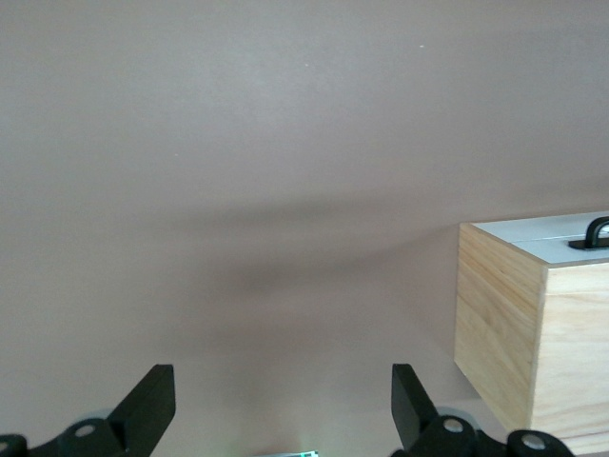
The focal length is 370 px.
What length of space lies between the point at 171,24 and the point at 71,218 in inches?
12.24

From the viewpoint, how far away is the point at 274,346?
2.045ft

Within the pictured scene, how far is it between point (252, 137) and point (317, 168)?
0.339 feet

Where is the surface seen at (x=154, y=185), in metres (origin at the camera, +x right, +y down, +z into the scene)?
(-0.223, -0.069, 0.537)

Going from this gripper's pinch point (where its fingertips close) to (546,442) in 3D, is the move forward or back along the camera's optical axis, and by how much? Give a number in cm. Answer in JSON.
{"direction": "back", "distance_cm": 7.1}

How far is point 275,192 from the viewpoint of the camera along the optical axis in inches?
21.79

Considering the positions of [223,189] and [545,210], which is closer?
[223,189]

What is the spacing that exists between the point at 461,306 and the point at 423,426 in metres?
0.550

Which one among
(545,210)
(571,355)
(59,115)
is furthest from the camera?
(545,210)

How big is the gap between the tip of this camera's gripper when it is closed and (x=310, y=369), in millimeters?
509

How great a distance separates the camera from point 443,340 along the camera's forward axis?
64.4cm

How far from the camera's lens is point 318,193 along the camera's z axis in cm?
55.8

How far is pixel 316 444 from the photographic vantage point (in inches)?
26.97

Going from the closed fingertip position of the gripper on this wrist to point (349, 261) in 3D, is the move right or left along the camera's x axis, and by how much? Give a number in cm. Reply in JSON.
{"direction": "right", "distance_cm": 7.8}

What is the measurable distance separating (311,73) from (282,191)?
0.561 feet

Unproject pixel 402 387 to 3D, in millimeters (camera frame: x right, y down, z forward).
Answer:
(34, 55, 131)

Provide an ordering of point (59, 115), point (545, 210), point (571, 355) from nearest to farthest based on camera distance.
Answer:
point (571, 355) → point (59, 115) → point (545, 210)

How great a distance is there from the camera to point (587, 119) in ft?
1.823

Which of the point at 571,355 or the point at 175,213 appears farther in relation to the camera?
the point at 175,213

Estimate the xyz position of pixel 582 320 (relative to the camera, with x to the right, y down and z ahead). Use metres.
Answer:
(0.306, 0.097, 0.406)

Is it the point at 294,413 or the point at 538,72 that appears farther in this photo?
the point at 294,413

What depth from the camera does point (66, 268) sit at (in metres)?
0.561

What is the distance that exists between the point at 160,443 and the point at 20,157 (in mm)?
524

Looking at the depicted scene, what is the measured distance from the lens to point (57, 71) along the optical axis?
0.487 meters

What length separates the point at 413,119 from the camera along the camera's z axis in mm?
539

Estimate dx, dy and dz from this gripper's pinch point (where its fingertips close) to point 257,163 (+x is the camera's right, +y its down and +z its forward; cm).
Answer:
(-6.3, -16.4, 37.5)

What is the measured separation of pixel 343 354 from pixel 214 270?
0.867 ft
